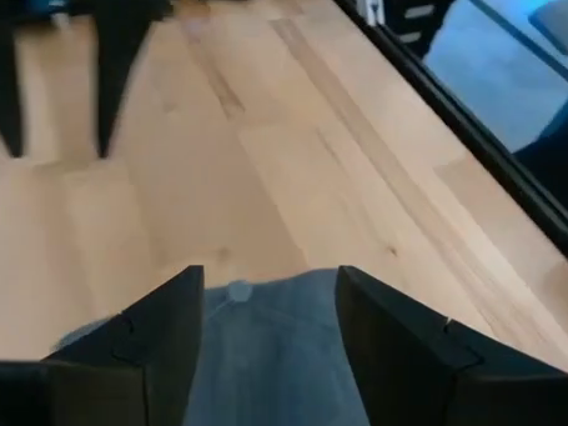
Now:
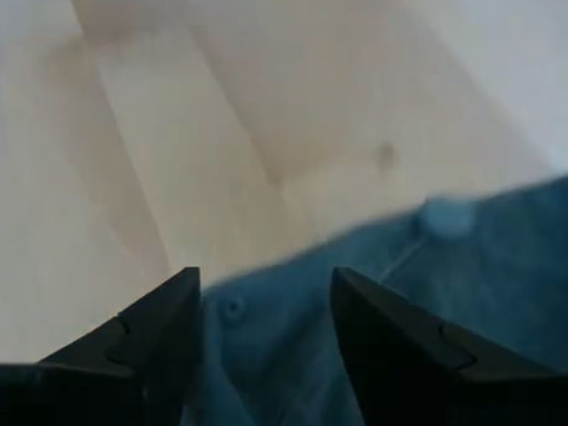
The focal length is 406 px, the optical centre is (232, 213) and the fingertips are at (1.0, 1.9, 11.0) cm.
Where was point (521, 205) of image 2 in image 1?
[279, 287]
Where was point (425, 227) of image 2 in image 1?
[228, 296]
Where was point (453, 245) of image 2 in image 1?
[241, 305]
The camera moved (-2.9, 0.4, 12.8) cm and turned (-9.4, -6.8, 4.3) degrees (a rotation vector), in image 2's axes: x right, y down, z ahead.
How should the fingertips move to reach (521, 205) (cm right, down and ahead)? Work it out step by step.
In image 1: (279, 287)
Lens distortion: small
Without the rotation = (279, 287) rotated by (9.4, 6.8, -4.3) degrees = (331, 215)
Parallax in x = 331 − 521 = -190 px
Pixels from centre = 331 − 232 = 99 px
Depth = (focal length × move right − pixels from centre × move ahead) ÷ parallax = (406 × (-2.9) − 99 × 12.8) ÷ (-190) = (-1177.4 − 1267.2) ÷ (-190) = -2444.6 ÷ (-190) = 12.9 cm
Right of the camera = (x − centre x) × depth ÷ focal length = (521 − 232) × 12.9 ÷ 406 = 9.2 cm
Down from the camera = (y − centre y) × depth ÷ focal length = (205 − 213) × 12.9 ÷ 406 = -0.3 cm
Offset = (right, down, depth) − fingertips = (9.2, -0.3, 12.9) − (1.0, 1.9, 11.0) = (8.2, -2.2, 1.9) cm
Between the fingers? no
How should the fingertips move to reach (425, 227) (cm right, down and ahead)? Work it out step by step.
In image 1: (228, 296)
Lens distortion: small
Without the rotation = (228, 296) rotated by (9.4, 6.8, -4.3) degrees = (280, 227)
Parallax in x = 280 − 425 = -145 px
Pixels from centre = 280 − 232 = 48 px
Depth = (focal length × move right − pixels from centre × move ahead) ÷ parallax = (406 × (-2.9) − 48 × 12.8) ÷ (-145) = (-1177.4 − 614.4) ÷ (-145) = -1791.8 ÷ (-145) = 12.4 cm
Right of the camera = (x − centre x) × depth ÷ focal length = (425 − 232) × 12.4 ÷ 406 = 5.9 cm
Down from the camera = (y − centre y) × depth ÷ focal length = (227 − 213) × 12.4 ÷ 406 = 0.4 cm
Offset = (right, down, depth) − fingertips = (5.9, 0.4, 12.4) − (1.0, 1.9, 11.0) = (4.9, -1.5, 1.4) cm
Between the fingers? no
